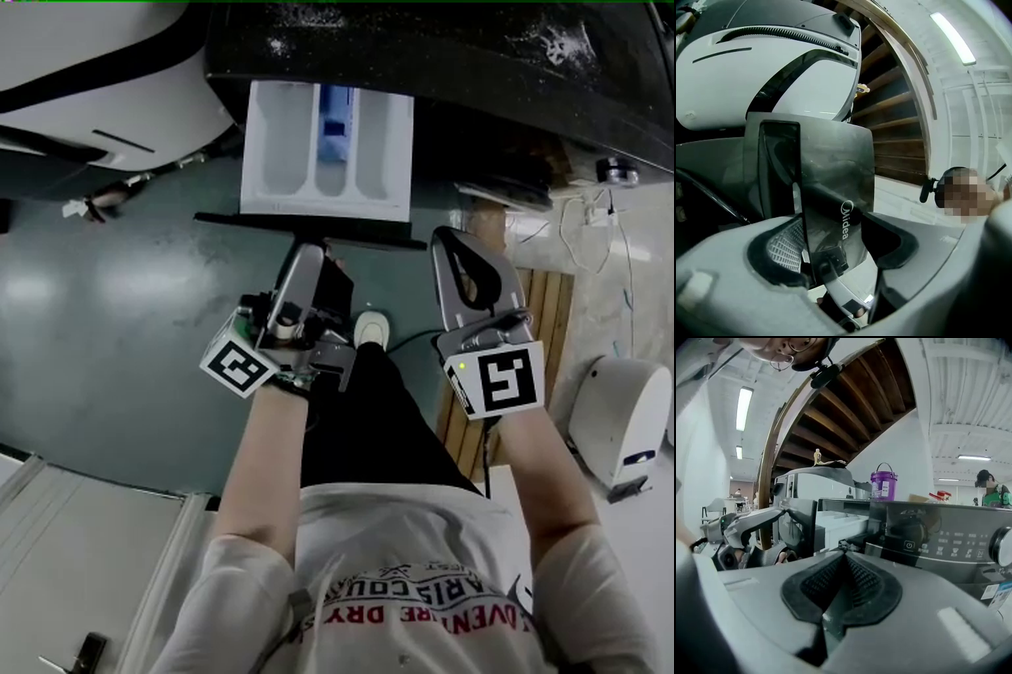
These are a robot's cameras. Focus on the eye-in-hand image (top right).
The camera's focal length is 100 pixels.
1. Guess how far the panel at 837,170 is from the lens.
3.5 inches
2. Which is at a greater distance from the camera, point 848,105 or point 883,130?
Point 883,130
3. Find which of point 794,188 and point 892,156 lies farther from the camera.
Point 892,156
